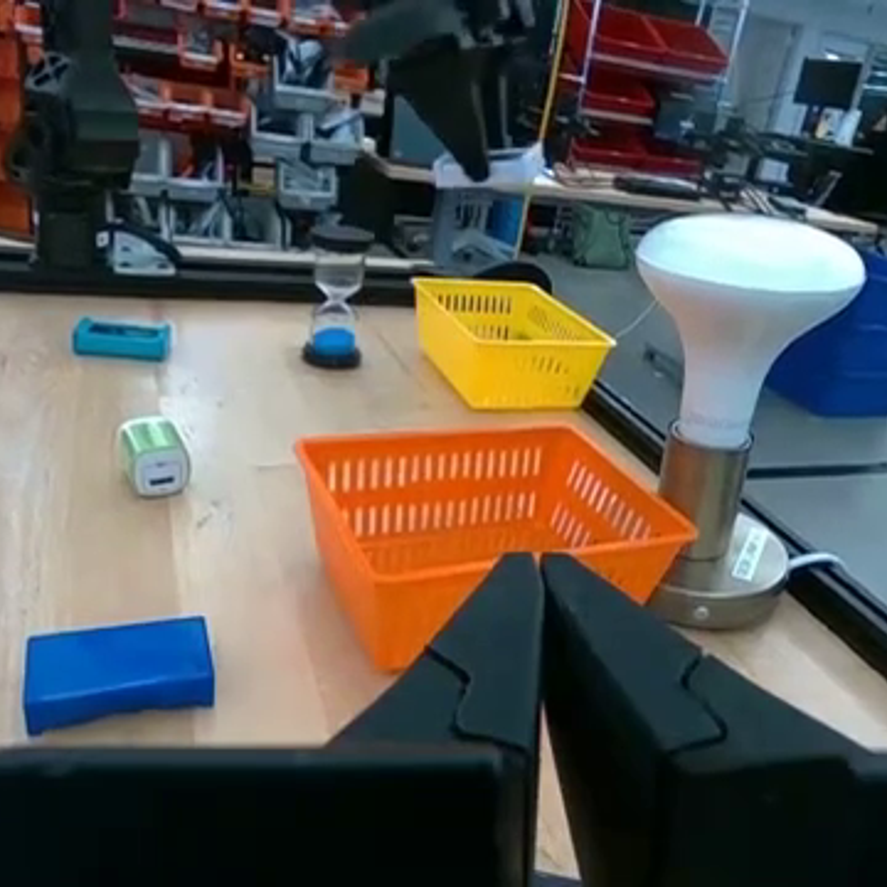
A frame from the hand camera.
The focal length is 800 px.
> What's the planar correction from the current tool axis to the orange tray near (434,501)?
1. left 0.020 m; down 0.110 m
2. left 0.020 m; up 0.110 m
1. left 0.020 m; down 0.110 m
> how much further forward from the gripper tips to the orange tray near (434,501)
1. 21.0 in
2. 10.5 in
2. 10.5 in
